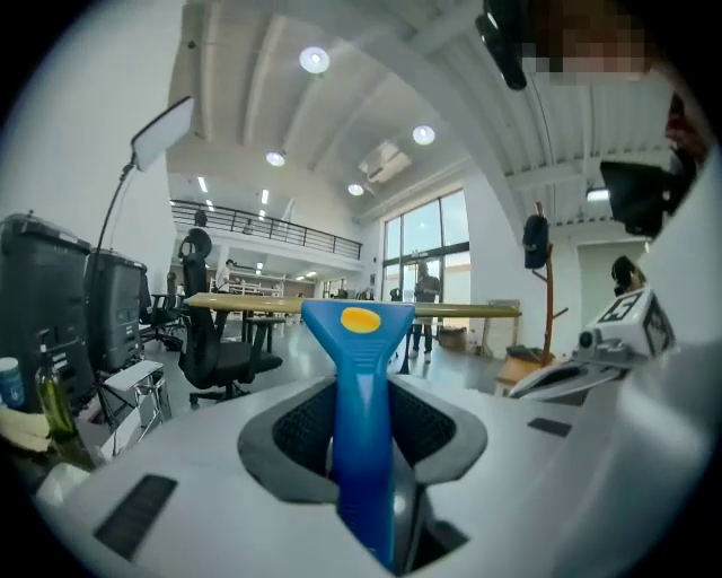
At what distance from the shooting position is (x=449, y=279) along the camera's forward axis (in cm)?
464.8

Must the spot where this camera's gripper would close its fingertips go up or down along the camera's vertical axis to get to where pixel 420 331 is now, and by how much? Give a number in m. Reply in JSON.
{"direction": "down", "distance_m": 0.714}

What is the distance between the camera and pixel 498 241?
327.4 cm

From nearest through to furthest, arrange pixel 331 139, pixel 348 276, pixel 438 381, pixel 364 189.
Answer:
pixel 438 381, pixel 331 139, pixel 364 189, pixel 348 276

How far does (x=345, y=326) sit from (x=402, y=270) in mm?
6230

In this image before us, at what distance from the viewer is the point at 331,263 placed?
6455 mm

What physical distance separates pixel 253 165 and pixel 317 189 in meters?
2.732

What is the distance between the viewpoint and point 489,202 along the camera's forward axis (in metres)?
3.407

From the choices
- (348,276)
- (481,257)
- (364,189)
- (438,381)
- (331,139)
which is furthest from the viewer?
(348,276)

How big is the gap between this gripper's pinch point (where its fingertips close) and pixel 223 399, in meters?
1.332

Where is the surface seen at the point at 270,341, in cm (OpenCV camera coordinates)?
(-140.1, 78.5, 239.8)

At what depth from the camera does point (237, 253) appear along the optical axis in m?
5.221

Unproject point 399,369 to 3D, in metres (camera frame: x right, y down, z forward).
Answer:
(0.574, 1.161, 2.339)

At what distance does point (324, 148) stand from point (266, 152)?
2.242 meters

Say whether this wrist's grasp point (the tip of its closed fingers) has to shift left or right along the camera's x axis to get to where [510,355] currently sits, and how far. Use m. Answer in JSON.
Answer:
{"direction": "right", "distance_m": 1.474}

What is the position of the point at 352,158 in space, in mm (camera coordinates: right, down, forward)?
(-286, -4584, 5024)

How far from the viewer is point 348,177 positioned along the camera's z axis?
588.3 cm

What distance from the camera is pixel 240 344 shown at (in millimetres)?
1118

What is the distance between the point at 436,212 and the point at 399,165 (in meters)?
1.967

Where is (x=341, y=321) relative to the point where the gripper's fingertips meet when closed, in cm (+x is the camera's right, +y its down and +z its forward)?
(-2.1, -3.2, 0.6)

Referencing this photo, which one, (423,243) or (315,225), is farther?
(315,225)

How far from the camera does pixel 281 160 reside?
4.162 metres

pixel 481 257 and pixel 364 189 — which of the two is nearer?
pixel 481 257

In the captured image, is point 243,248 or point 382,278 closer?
point 243,248

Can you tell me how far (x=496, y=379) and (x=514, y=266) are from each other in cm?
341.9

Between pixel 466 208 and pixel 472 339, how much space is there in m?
3.431

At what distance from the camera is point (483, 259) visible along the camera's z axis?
11.701 ft
